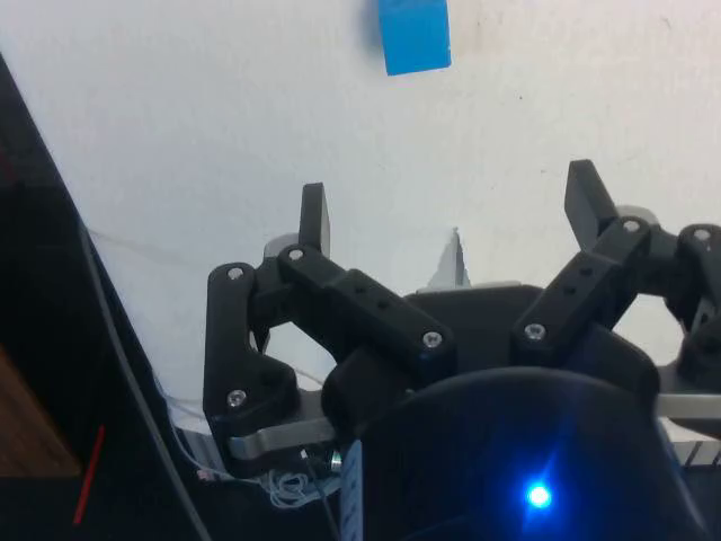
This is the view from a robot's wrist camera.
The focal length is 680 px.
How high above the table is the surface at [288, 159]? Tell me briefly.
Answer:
Its height is 0 cm.
